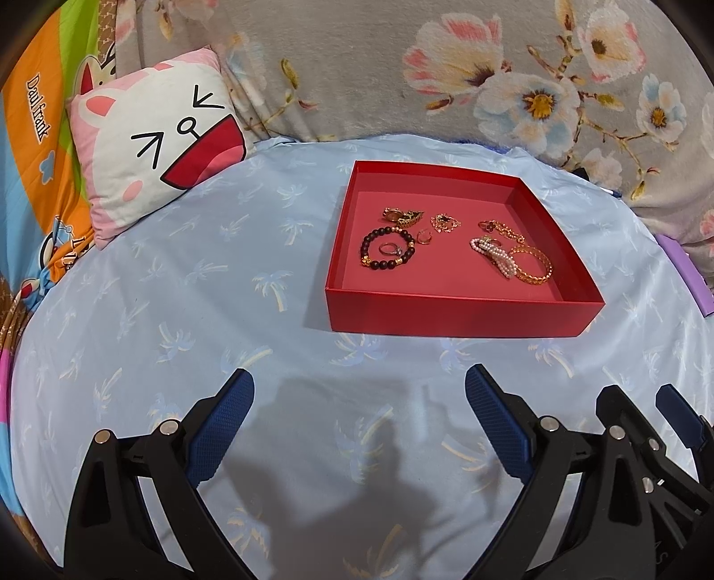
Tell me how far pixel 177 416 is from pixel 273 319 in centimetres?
11.7

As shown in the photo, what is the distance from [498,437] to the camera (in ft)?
0.241

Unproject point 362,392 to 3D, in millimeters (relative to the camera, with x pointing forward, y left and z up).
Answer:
(183, -4, -72)

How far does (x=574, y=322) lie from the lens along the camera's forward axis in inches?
7.29

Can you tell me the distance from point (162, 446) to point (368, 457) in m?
0.132

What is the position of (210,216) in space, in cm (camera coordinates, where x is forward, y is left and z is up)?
(35.2, 21.5, 10.8)

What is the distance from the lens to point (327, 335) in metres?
0.217

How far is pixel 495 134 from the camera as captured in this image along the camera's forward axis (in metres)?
0.432

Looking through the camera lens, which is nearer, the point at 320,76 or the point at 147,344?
the point at 147,344

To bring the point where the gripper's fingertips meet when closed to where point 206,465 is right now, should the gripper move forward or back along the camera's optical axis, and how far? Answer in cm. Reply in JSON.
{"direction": "back", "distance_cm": 7.0}

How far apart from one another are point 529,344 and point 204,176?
1.778 feet

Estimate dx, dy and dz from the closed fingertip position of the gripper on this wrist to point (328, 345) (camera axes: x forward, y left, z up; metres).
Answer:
(0.080, 0.022, -0.009)

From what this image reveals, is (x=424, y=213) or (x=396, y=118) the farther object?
(x=396, y=118)

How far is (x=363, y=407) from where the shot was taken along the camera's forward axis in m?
0.175

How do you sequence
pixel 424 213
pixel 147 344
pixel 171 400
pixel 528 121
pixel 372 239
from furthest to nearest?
pixel 528 121 > pixel 424 213 > pixel 372 239 > pixel 147 344 > pixel 171 400

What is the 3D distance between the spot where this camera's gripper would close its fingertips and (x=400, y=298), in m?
0.065

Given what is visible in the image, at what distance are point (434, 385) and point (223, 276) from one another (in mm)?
228

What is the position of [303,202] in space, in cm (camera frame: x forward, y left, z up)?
(35.5, 7.3, 11.8)

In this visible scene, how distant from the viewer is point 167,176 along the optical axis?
0.358m

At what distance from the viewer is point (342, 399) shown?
0.179 meters

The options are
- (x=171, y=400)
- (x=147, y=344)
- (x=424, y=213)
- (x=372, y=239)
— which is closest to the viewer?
(x=171, y=400)

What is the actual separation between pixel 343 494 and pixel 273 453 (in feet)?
0.173

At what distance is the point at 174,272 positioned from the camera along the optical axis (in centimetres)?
26.9

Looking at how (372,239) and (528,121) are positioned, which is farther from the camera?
(528,121)

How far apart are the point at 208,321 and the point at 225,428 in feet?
0.567

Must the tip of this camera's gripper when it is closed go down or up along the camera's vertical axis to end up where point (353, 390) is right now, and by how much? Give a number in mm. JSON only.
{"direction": "down", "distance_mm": 36}

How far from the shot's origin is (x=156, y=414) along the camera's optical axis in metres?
0.159
